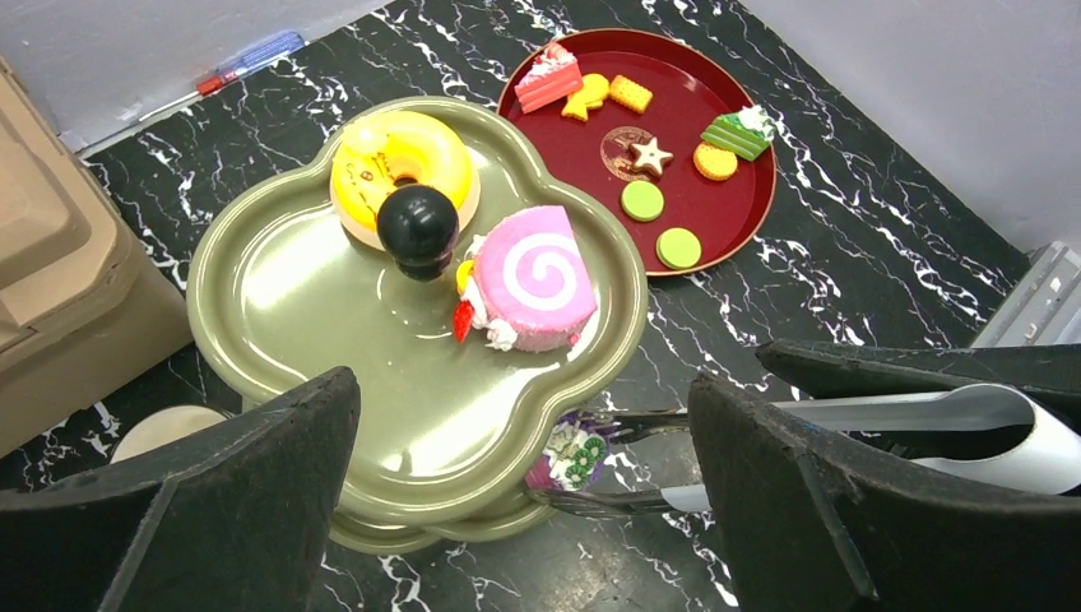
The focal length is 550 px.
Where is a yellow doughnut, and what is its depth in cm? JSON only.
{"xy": [399, 145], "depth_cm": 24.9}
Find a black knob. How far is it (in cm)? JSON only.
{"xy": [418, 216], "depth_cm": 18.9}
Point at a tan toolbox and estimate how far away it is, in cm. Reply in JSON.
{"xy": [92, 306], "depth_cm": 30.9}
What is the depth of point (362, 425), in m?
0.236
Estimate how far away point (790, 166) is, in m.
0.624
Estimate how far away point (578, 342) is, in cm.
25.5
